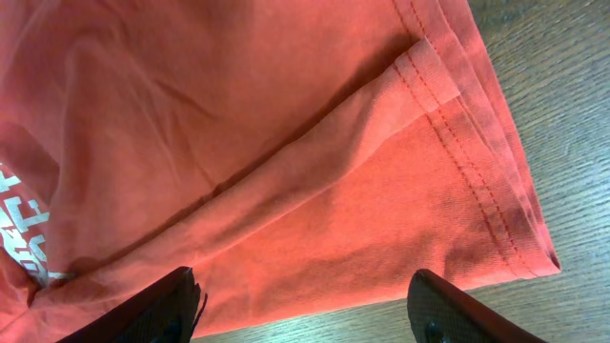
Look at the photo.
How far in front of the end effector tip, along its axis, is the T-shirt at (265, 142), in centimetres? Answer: ~9 centimetres
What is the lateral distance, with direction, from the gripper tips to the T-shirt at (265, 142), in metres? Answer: 0.02 metres left
